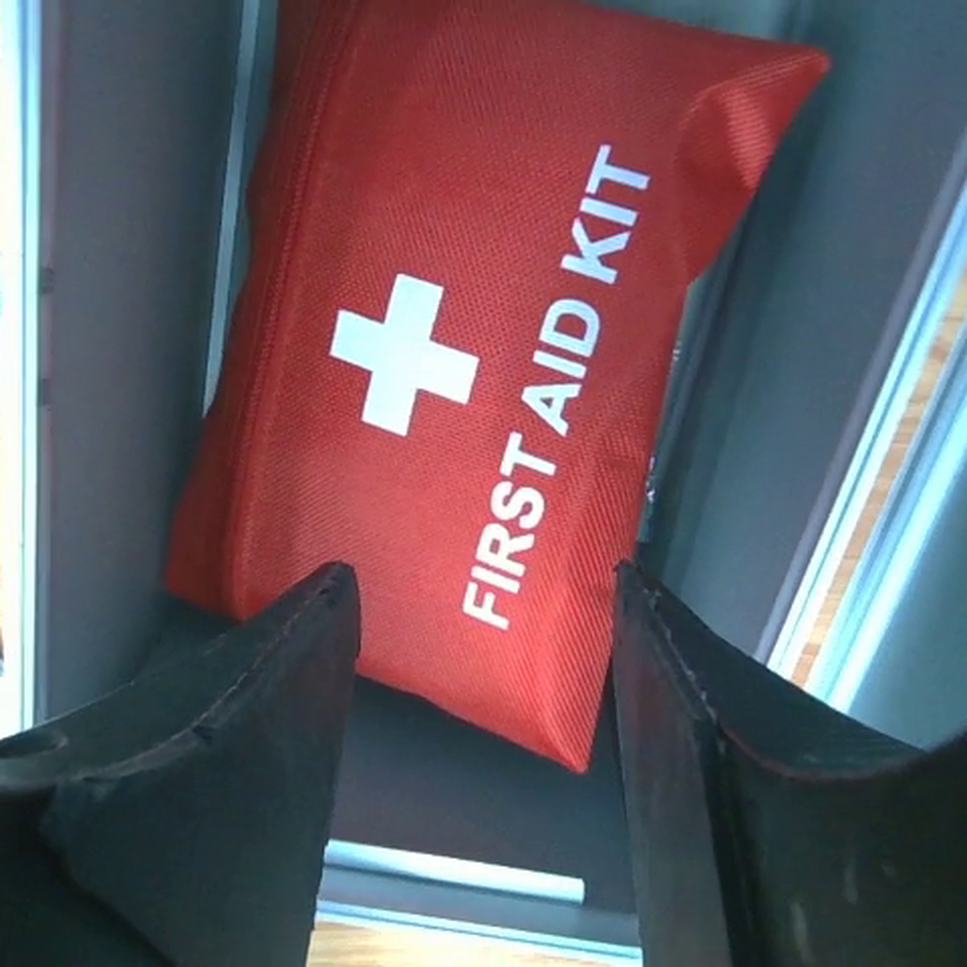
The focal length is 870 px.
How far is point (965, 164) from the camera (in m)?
0.14
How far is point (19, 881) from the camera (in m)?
0.05
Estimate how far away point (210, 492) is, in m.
0.24
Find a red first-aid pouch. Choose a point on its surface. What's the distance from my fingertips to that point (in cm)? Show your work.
Where the fingertips would meet: pixel (474, 583), depth ~ 14.9 cm
Red first-aid pouch: pixel (520, 146), depth ~ 18.6 cm
Ahead = object depth - fingertip depth = 18.6 - 14.9 = 3.7 cm
Right of the fingertips ~ 0.8 cm
Down from the fingertips ~ -9.0 cm
Total distance = sqrt(ahead**2 + right**2 + down**2) = sqrt(3.7**2 + 0.8**2 + (-9.0)**2) = 9.8 cm
